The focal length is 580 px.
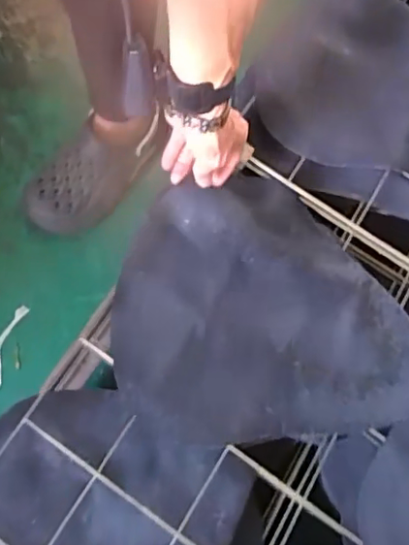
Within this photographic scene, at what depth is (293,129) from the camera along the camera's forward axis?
0.736 metres

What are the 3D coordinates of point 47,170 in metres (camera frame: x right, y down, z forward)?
(-0.242, -0.159, 0.855)

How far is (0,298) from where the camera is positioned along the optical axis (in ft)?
2.884

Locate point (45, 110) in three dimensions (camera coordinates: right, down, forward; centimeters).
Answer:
(-27.8, -28.5, 95.3)

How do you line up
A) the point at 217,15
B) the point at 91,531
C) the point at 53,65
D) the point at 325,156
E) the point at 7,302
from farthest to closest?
the point at 53,65, the point at 7,302, the point at 325,156, the point at 91,531, the point at 217,15

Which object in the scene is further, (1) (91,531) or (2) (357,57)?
(2) (357,57)

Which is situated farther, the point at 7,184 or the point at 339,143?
the point at 7,184

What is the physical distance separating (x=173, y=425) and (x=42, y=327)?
0.330m

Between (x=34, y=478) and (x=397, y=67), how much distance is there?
2.172 feet

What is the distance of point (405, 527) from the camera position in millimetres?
661

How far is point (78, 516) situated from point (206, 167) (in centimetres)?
38.8

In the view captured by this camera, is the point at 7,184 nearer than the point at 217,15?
No

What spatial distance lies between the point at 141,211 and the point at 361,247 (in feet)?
1.148

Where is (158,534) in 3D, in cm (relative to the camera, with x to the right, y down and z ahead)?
(-5.2, 26.6, 63.2)

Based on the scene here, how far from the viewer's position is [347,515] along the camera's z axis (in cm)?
68.3

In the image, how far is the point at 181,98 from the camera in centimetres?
50.2

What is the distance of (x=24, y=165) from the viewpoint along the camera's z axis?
3.019 feet

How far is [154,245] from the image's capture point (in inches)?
25.96

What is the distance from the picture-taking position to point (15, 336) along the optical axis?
0.873m

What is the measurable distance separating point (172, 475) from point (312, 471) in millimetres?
158

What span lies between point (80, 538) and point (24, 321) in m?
0.355

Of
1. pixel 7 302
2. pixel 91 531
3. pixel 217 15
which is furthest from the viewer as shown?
pixel 7 302

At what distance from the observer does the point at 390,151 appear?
2.498ft
